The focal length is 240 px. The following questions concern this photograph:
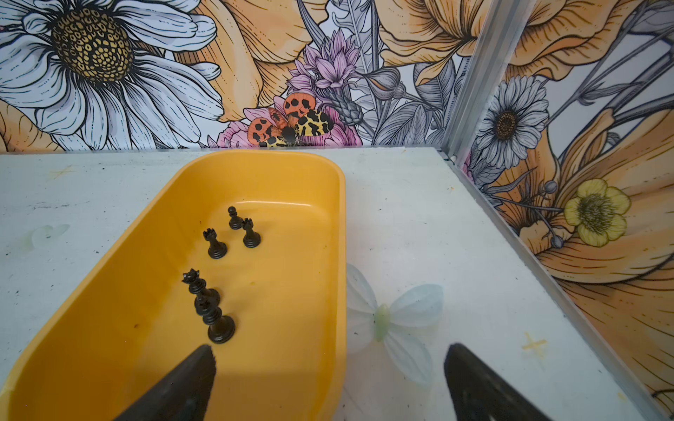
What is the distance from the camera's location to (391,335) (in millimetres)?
195

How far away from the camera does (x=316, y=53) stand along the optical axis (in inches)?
13.91

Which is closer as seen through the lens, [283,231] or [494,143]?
[283,231]

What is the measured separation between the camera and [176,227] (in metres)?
0.217

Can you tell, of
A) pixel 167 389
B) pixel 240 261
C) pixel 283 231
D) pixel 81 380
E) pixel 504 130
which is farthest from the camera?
pixel 504 130

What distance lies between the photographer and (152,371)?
169 millimetres

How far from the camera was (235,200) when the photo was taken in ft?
0.939

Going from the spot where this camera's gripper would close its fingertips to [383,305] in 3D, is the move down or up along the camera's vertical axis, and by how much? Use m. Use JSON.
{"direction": "down", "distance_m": 0.020}

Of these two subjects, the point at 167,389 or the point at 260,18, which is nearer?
the point at 167,389

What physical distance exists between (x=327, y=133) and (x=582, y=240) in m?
0.379

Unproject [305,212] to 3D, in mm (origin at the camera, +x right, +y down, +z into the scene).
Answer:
(-30, -10, 286)

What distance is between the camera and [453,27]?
349 mm

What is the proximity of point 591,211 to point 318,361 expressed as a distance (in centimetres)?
32.0

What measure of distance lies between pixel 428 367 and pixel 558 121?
314mm

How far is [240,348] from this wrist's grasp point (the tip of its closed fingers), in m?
0.118

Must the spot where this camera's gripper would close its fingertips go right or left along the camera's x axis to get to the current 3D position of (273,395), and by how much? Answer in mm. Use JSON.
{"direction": "left", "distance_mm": 38}

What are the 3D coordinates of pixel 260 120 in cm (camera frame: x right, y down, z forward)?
(-12.1, -16.7, 41.1)

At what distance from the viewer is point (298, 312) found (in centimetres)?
20.2

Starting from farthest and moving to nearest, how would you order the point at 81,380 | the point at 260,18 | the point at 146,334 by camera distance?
the point at 260,18
the point at 146,334
the point at 81,380

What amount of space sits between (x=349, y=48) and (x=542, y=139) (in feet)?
0.945

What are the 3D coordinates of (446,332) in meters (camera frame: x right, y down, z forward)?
(0.098, 0.087, 0.198)

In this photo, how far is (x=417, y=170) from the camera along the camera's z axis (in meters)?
0.368

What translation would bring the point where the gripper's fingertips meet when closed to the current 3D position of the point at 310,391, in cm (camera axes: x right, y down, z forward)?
(-1.3, 5.9, 6.9)

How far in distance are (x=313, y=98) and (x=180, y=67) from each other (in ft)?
0.657

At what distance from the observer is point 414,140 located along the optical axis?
0.464m

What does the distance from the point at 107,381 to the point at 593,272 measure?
440mm

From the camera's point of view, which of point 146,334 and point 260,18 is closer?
point 146,334
